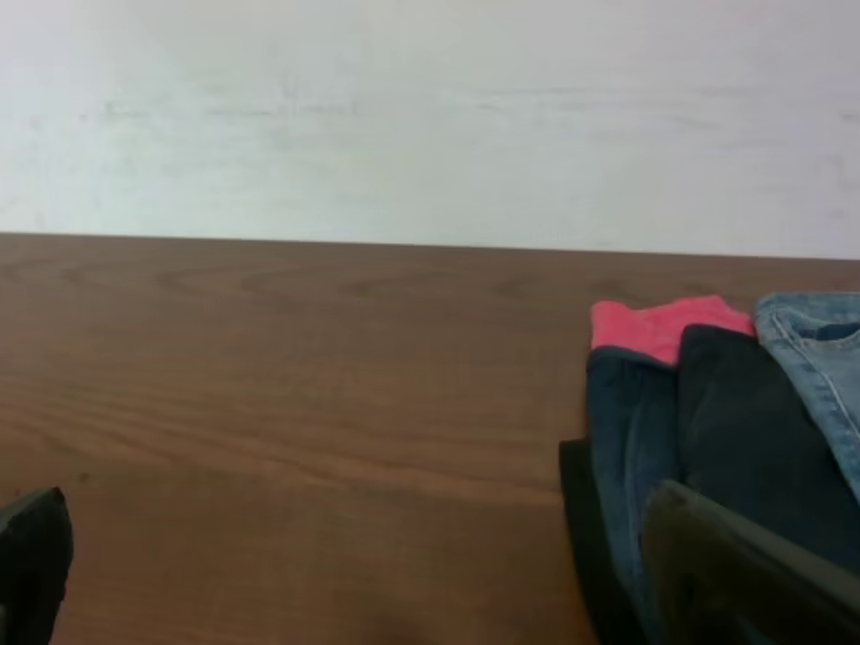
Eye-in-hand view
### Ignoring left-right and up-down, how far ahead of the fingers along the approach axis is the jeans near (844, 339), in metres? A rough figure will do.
around 0.25 m

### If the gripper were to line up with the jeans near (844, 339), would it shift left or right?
right

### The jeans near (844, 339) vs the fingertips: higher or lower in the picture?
higher

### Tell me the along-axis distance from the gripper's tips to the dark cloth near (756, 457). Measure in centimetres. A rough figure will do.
around 15 cm

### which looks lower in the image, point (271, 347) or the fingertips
the fingertips

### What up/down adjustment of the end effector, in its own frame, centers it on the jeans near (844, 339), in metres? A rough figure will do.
down by 0.09 m

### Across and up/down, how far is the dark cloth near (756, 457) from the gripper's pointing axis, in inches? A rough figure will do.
right by 8 in; down by 4 in

